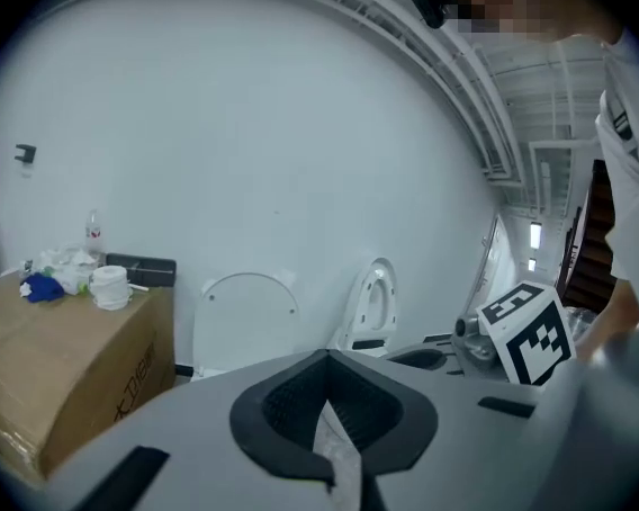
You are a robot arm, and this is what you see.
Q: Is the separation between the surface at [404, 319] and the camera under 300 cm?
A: Yes.
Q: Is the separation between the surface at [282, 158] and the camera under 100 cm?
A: Yes.
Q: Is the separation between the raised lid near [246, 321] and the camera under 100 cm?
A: Yes.
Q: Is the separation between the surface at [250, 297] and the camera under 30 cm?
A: No.
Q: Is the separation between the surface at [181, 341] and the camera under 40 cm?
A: No.
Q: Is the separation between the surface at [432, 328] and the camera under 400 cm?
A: Yes.
